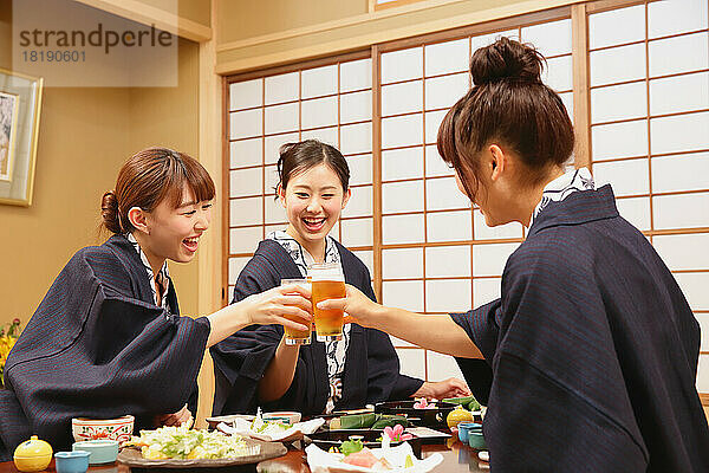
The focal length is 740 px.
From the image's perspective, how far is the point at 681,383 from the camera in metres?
1.20

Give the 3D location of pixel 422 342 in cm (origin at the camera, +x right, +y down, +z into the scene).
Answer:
(17, 27, 189)

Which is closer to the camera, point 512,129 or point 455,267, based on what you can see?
point 512,129

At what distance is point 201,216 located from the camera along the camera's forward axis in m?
2.21

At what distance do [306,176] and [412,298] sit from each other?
226cm

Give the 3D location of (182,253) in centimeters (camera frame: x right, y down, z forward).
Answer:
(-52, 5, 224)

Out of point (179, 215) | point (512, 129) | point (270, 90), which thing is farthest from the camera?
point (270, 90)

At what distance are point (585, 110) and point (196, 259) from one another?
2.93 meters

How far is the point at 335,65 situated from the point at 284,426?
12.2 ft

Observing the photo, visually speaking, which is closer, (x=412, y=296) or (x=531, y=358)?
(x=531, y=358)

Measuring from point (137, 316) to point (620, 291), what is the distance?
1202 mm

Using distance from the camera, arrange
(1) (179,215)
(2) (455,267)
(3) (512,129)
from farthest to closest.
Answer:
(2) (455,267) > (1) (179,215) > (3) (512,129)

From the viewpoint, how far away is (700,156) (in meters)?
3.91

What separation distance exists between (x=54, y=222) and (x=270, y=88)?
1.87m

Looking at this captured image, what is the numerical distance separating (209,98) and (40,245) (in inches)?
64.0

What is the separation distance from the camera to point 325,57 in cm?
515

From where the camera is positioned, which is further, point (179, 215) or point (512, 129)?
point (179, 215)

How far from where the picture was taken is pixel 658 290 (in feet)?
3.93

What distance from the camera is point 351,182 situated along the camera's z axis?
5.01m

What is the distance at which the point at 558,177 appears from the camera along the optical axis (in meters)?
1.34

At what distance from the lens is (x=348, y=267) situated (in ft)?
8.86

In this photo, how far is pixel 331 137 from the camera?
201 inches

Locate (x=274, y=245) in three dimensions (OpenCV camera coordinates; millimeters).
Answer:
(-279, 31, 2594)
